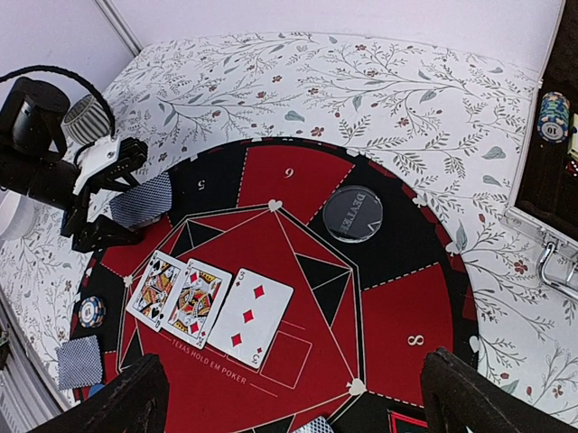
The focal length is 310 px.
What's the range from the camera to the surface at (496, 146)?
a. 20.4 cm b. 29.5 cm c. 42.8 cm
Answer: b.
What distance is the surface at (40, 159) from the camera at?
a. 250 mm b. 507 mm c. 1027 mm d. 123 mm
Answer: a.
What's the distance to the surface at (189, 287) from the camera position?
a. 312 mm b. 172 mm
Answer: a.
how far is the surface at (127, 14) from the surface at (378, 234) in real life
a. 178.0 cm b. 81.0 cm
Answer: b.
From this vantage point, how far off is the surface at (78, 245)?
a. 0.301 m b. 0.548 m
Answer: a.
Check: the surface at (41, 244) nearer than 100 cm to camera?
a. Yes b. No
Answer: a.
